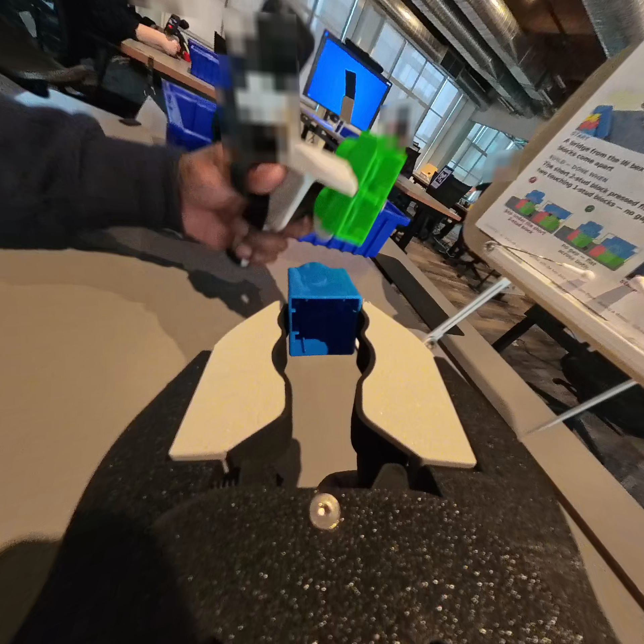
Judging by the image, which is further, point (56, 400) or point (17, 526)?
point (56, 400)

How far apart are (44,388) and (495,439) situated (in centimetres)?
22.5

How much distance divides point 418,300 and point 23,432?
1.747 ft

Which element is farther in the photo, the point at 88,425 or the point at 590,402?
the point at 590,402

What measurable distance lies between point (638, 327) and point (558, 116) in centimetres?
23.3

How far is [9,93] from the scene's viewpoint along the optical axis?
0.390 meters

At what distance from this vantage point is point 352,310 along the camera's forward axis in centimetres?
12.0

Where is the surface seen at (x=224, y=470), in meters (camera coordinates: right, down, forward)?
(-0.023, 0.034, 0.062)

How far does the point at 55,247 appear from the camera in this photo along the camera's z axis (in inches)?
9.28

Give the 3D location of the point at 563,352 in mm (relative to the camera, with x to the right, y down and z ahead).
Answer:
(3232, 402, 3619)

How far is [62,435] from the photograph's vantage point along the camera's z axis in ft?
0.480

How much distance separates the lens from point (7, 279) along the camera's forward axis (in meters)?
0.195

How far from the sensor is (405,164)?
3.712 metres

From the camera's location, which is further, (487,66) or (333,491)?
(487,66)

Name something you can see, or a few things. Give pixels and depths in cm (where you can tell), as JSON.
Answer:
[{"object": "lit monitor", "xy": [339, 94]}, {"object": "grey table", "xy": [104, 349], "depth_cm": 19.0}, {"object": "blue single-stud block", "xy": [322, 313], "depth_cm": 12.0}, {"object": "instruction board", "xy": [575, 195], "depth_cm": 26.6}]

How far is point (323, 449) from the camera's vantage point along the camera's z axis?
0.209m

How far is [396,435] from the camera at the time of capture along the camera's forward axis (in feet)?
0.223

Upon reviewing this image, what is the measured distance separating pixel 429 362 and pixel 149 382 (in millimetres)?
185
